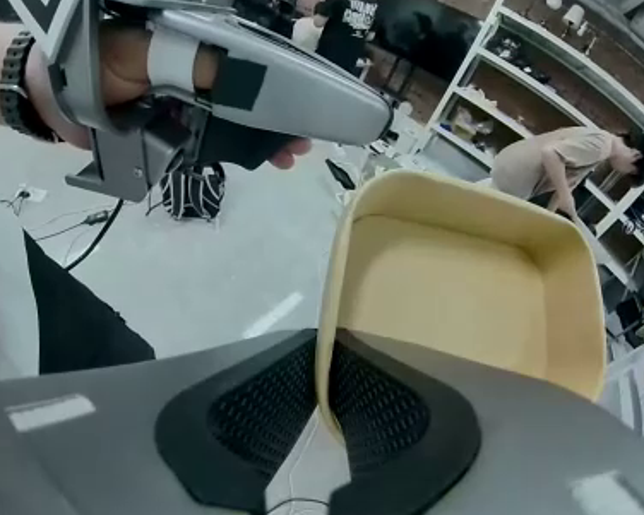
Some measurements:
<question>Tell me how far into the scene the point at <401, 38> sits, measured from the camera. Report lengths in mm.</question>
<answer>1943 millimeters from the camera.</answer>
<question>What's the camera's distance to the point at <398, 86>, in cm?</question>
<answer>Close to 249.3 centimeters.</answer>
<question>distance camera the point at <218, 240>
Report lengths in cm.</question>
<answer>Roughly 133.3 centimeters.</answer>
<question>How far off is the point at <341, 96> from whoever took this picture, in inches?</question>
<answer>Roughly 4.0 inches from the viewpoint.</answer>
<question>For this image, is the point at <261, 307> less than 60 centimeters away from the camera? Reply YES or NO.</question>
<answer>NO</answer>
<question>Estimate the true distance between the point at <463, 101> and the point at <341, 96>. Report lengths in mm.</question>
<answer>Around 2906 millimeters.</answer>
